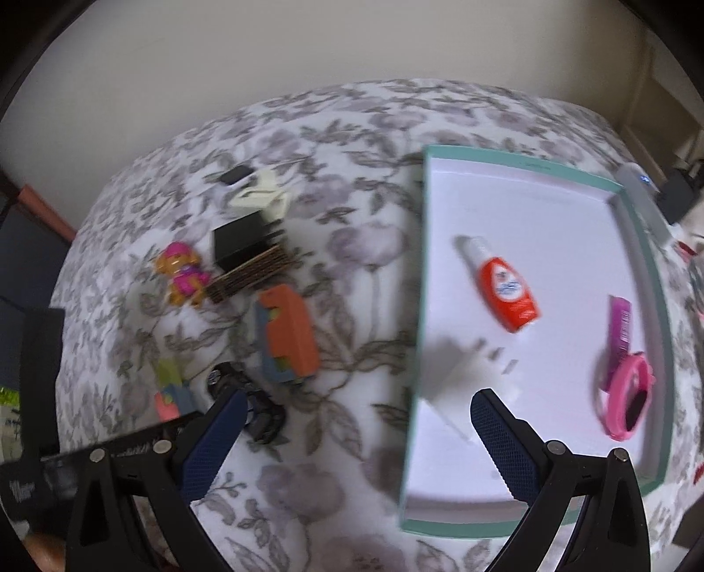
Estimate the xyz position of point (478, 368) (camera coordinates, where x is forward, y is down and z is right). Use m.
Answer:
(0.138, 0.033, 0.068)

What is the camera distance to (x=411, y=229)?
213 mm

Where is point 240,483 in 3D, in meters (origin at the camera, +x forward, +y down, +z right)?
(0.163, 0.134, -0.089)

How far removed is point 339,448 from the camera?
164 mm

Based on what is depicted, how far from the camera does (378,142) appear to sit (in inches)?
10.22

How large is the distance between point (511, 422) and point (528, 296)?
0.108m

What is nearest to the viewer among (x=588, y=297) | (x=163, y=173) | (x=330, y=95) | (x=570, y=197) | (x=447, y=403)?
(x=447, y=403)

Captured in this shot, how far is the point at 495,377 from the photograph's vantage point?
0.442 feet

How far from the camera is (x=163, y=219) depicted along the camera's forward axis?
0.948 ft

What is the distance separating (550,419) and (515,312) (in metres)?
0.081

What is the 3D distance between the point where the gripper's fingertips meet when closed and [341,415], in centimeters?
5.6

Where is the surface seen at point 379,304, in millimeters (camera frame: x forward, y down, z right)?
(195, -4, 16)

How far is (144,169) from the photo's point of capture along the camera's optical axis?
1.337ft

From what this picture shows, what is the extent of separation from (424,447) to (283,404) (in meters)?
0.102

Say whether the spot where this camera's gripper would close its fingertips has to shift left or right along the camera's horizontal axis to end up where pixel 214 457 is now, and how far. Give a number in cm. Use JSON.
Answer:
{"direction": "left", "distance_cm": 5.0}

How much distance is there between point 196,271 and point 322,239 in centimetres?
12.5

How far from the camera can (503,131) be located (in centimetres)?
24.2

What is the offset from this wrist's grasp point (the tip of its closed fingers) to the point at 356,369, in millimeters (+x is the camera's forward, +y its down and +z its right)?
(53, 4, -2)

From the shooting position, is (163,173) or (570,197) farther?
(163,173)

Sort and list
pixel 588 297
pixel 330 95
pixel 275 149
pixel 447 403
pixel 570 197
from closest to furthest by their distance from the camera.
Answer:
pixel 447 403
pixel 588 297
pixel 570 197
pixel 275 149
pixel 330 95

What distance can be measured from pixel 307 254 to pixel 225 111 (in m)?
0.461

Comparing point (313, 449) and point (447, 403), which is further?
point (313, 449)

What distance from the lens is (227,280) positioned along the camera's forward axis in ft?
0.675

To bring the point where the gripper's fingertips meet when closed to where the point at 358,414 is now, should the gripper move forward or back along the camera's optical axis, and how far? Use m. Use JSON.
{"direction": "forward", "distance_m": 0.041}

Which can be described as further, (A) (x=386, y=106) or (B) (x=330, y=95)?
(B) (x=330, y=95)

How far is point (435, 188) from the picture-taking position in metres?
0.220

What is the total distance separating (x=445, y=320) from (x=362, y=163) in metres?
0.183
